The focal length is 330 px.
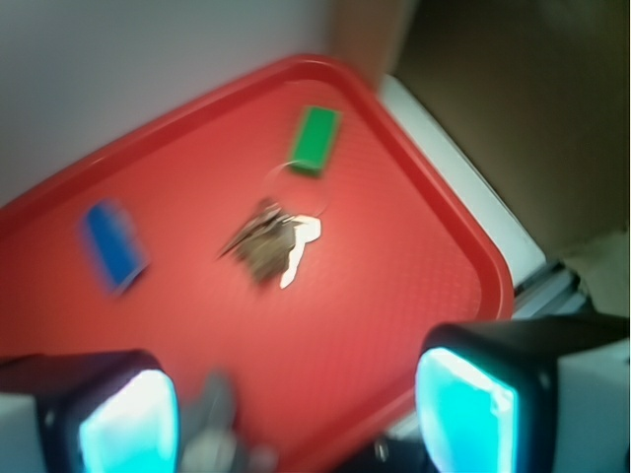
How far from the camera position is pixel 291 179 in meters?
0.282

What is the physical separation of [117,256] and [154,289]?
1.55 inches

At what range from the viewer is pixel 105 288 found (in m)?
0.255

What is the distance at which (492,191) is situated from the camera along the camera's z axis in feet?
0.970

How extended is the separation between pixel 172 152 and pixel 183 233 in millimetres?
79

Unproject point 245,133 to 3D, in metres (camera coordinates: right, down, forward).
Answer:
(-0.049, -0.098, 0.294)

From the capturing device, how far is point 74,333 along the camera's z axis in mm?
245

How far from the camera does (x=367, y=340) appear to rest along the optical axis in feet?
0.807

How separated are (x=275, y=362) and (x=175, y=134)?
215mm

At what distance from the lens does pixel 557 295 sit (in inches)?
10.29

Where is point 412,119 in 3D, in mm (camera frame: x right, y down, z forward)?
(110, -119, 313)

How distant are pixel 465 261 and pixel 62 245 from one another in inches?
13.35

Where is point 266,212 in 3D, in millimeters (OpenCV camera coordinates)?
(-27, -24, 267)

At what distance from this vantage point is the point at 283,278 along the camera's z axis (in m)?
0.258

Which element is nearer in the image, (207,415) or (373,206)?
(207,415)

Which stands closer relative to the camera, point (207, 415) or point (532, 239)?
point (207, 415)

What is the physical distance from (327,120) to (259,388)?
23.0cm

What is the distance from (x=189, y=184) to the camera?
0.916 feet

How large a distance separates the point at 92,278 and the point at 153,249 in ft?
0.180

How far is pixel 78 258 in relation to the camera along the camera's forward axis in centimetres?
26.2
